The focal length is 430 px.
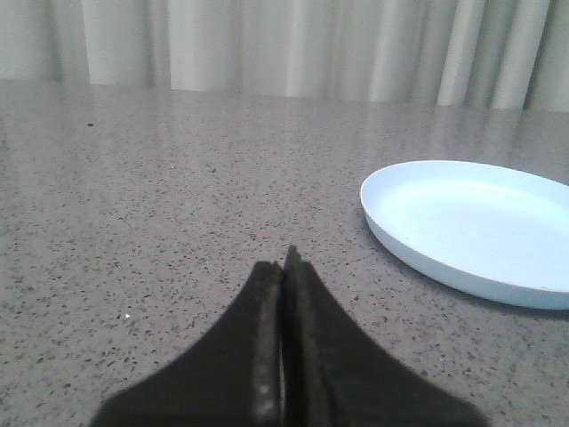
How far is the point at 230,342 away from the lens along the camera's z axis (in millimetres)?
76

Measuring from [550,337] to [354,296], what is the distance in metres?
0.098

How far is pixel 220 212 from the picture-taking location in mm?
323

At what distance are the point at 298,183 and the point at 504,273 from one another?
0.175 m

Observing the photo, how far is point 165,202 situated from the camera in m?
0.334

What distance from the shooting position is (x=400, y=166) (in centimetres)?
37.1

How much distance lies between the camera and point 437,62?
685 mm

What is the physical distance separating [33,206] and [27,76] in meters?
0.484

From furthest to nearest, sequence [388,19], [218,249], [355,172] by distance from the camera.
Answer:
[388,19]
[355,172]
[218,249]

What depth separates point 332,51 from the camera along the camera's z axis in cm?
68.7

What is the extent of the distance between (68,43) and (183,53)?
0.185m

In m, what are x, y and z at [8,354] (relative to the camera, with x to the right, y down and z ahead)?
(-0.122, 0.071, 0.193)

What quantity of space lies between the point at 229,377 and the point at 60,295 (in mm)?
199

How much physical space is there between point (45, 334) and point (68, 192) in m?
0.161

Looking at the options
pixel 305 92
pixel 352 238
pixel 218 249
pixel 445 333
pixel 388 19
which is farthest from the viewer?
pixel 305 92

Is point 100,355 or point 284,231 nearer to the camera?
point 100,355

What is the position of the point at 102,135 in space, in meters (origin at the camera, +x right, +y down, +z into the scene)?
(-0.196, -0.062, 0.470)

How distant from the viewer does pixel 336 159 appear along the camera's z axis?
440 millimetres

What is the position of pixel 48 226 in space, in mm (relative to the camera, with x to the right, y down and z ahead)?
(-158, 22, 293)

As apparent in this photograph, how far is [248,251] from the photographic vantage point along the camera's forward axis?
277 millimetres

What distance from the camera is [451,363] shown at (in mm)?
202

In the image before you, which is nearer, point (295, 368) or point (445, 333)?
point (295, 368)

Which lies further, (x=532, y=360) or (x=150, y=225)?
(x=150, y=225)
